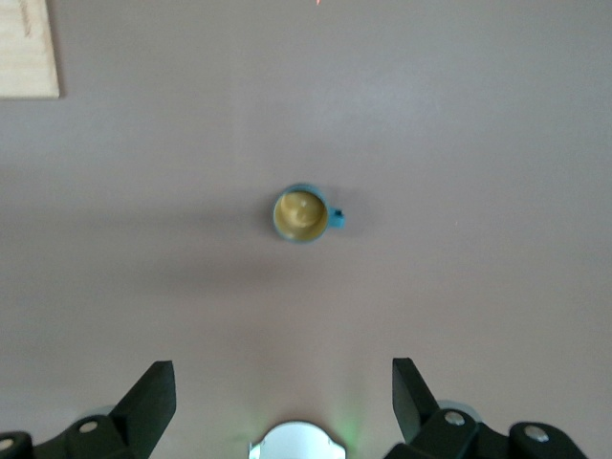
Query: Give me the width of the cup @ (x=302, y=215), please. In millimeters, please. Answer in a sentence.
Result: The true width of the cup @ (x=302, y=215) is 92 mm.
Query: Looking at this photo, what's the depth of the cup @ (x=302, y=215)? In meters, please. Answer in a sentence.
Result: In this image, the depth of the cup @ (x=302, y=215) is roughly 0.620 m.
